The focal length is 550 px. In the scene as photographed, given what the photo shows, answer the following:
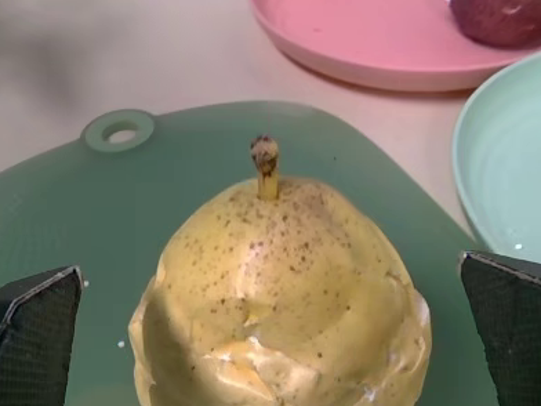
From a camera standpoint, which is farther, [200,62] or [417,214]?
[200,62]

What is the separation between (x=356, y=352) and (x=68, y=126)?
221 mm

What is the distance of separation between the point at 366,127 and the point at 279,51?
0.085 m

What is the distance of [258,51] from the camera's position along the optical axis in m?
0.326

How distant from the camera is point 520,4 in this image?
0.293 m

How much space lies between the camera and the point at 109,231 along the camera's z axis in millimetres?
220

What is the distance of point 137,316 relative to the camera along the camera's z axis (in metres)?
0.122

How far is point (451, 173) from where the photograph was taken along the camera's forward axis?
24.4cm

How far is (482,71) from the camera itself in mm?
271

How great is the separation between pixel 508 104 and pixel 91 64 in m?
0.227

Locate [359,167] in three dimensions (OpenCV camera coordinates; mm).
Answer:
(39, -15, 245)

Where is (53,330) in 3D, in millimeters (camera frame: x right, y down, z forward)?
(-34, 20, 80)

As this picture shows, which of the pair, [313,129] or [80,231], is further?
[313,129]

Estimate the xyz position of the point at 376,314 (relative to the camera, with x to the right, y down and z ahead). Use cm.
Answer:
(2.1, 2.3, 11.2)

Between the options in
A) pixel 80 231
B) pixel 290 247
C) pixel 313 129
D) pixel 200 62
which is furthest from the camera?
pixel 200 62

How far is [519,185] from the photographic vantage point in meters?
0.234

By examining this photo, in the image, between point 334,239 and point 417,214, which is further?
point 417,214

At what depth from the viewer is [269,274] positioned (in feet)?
0.338

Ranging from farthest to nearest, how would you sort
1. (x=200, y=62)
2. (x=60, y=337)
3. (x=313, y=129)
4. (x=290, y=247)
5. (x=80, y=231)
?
1. (x=200, y=62)
2. (x=313, y=129)
3. (x=80, y=231)
4. (x=290, y=247)
5. (x=60, y=337)

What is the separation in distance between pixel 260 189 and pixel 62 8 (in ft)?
1.100

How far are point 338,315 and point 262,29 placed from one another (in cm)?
24.8

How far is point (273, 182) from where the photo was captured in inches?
4.20

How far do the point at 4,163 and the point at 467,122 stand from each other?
216 millimetres
